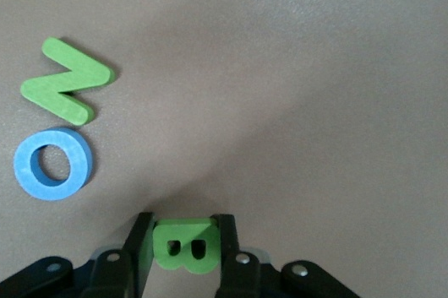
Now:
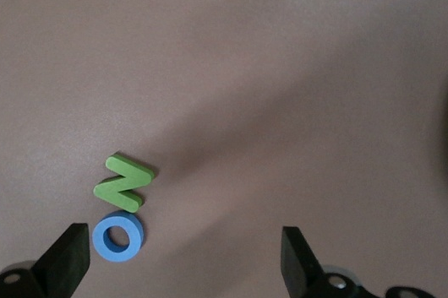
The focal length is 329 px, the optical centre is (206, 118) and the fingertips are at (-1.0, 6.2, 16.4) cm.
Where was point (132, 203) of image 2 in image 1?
[78, 110]
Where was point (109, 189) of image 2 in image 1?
[45, 87]
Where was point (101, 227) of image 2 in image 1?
[29, 145]
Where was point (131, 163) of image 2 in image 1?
[81, 51]
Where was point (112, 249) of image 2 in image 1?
[41, 181]
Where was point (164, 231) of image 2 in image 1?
[121, 163]
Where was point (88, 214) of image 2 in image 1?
[12, 124]
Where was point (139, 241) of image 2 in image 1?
[84, 170]
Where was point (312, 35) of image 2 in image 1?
out of view
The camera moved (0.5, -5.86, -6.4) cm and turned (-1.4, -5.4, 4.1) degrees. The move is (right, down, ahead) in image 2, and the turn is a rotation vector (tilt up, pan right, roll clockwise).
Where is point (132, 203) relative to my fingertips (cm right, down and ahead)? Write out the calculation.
In image 1: (78, 110)
Lens distortion: small
With the camera's turn undone = (78, 110) rotated by (1.4, 5.4, -4.1) degrees = (112, 110)
Parallax in y = 110 - 203 = -93 px
Pixels from centre = 110 - 118 = -8 px
Depth = (focal length * move down - pixels from centre * move ahead) / parallax = (329 * (-5.86) - (-8) * (-6.4)) / (-93) = (-1927.94 - 51.2) / (-93) = -1979.14 / (-93) = 21.3 cm
Right of the camera = (x - centre x) * depth / focal length = (132 - 206) * 21.3 / 329 = -4.8 cm
Down from the camera = (y - centre y) * depth / focal length = (203 - 118) * 21.3 / 329 = 5.5 cm
From the fingertips = (right, down, depth) - fingertips = (-4.8, 5.5, 21.3) - (-1.0, 6.2, 16.4) = (-3.8, -0.7, 4.9) cm
Would closing now pinch that exact spot? no
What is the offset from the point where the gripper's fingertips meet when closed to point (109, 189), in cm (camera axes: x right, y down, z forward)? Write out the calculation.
In image 1: (45, 87)
Lens distortion: small
With the camera's turn undone = (45, 87) rotated by (1.4, 5.4, -4.1) degrees = (80, 90)
Parallax in y = 90 - 189 = -99 px
Pixels from centre = 90 - 118 = -28 px
Depth = (focal length * move down - pixels from centre * move ahead) / parallax = (329 * (-5.86) - (-28) * (-6.4)) / (-99) = (-1927.94 - 179.2) / (-99) = -2107.14 / (-99) = 21.3 cm
Right of the camera = (x - centre x) * depth / focal length = (109 - 206) * 21.3 / 329 = -6.3 cm
Down from the camera = (y - centre y) * depth / focal length = (189 - 118) * 21.3 / 329 = 4.6 cm
From the fingertips = (right, down, depth) - fingertips = (-6.3, 4.6, 21.3) - (-1.0, 6.2, 16.4) = (-5.3, -1.6, 4.9) cm
Would closing now pinch that exact spot? no
